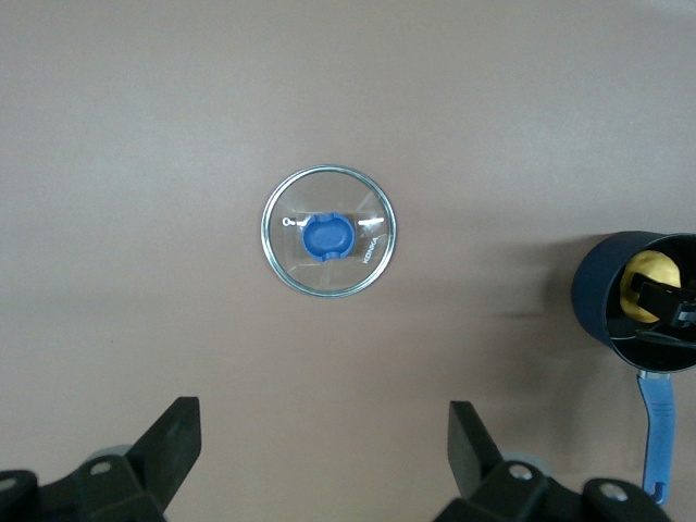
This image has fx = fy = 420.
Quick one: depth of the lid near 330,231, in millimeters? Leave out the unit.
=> 492
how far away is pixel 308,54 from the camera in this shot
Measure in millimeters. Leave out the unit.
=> 514
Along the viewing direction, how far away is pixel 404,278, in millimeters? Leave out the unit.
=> 569
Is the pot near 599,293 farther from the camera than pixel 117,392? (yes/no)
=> No.
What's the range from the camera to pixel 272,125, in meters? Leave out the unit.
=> 0.528
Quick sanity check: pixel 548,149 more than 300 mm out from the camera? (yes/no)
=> Yes.
